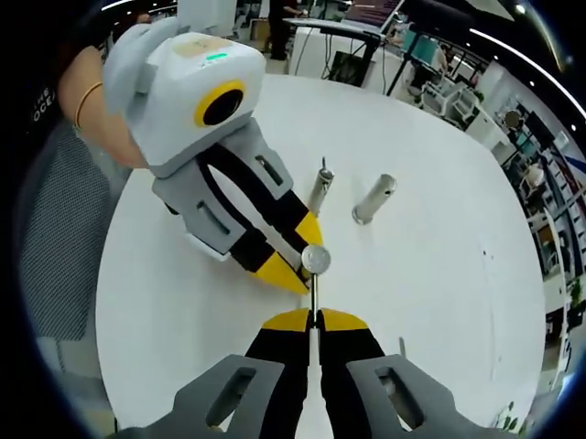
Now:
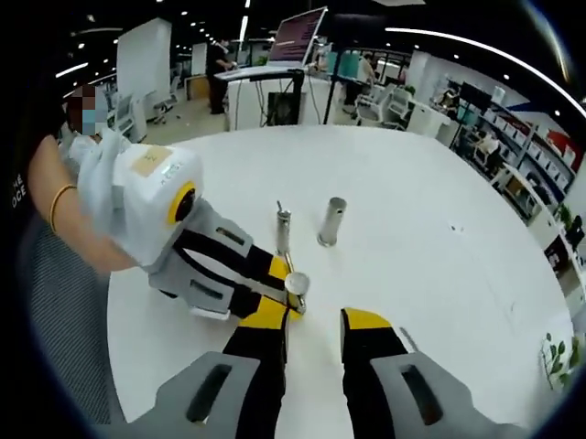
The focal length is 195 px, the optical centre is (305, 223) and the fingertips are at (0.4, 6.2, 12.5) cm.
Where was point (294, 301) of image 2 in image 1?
[306, 273]
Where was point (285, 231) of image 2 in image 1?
[321, 194]
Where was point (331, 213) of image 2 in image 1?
[377, 191]
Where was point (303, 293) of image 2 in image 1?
[319, 272]
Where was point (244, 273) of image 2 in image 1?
[267, 218]
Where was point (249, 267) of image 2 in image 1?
[276, 213]
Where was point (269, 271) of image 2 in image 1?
[297, 227]
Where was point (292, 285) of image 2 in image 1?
[309, 260]
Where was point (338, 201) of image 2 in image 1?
[388, 180]
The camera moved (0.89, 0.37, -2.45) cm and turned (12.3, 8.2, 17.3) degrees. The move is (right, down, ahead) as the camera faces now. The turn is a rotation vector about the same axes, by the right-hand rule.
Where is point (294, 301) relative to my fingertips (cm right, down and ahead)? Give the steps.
In image 1: (306, 273)
Lens distortion: too large to triangulate
Estimated depth ≈ 14.7 cm
Right of the camera ≈ -0.9 cm
Down from the camera ≈ 6.3 cm
Offset = (right, down, depth) - fingertips = (-0.9, 6.3, 14.7) - (0.4, 6.2, 12.5) = (-1.3, 0.1, 2.2) cm
Between the fingers? no
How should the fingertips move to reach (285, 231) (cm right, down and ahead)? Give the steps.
In image 1: (321, 194)
Lens distortion: small
Without the rotation = (321, 194) rotated by (-12.3, -8.2, -17.3) degrees = (290, 236)
Disparity in x = 290 - 285 = 5 px, too small to triangulate
Estimated depth ≈ 19.9 cm
Right of the camera = (x - centre x) * depth / focal length = (285 - 305) * 19.9 / 195 = -2.0 cm
Down from the camera = (y - centre y) * depth / focal length = (231 - 223) * 19.9 / 195 = 0.8 cm
Offset = (right, down, depth) - fingertips = (-2.0, 0.8, 19.9) - (0.4, 6.2, 12.5) = (-2.4, -5.4, 7.4) cm
Between the fingers? no
